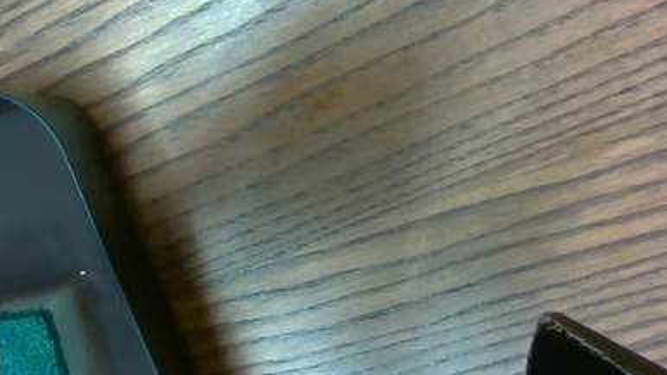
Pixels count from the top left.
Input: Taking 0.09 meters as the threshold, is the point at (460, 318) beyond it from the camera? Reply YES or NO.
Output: YES
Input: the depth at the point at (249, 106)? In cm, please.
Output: 18
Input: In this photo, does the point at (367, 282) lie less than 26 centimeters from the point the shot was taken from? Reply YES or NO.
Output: YES
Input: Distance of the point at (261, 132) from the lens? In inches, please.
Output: 7
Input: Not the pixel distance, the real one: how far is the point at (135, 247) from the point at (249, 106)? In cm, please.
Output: 6
